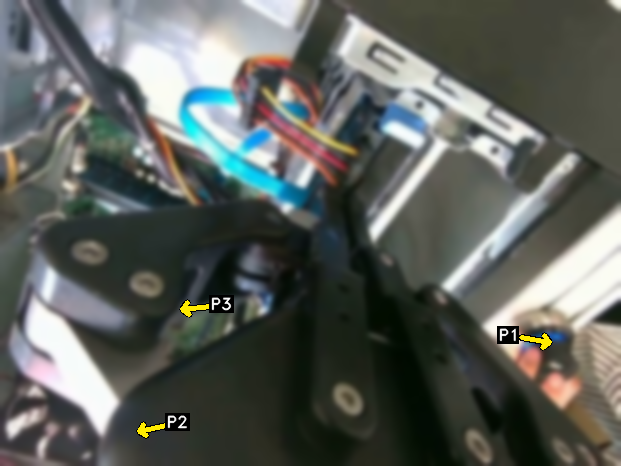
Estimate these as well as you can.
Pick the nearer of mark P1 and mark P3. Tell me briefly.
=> Mark P3 is closer to the camera.
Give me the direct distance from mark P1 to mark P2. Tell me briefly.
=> Approximately 44.3 centimetres.
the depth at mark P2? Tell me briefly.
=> Estimated at 5.4 centimetres.
